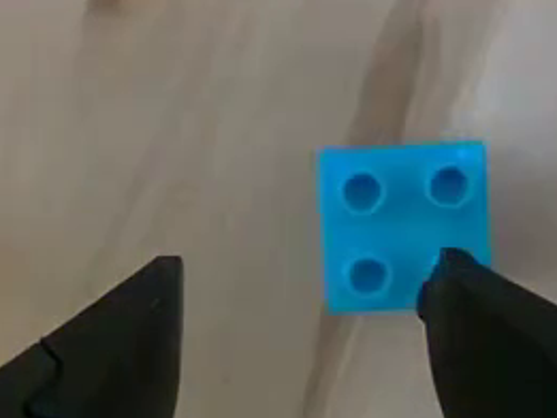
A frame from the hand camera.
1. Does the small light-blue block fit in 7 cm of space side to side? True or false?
True
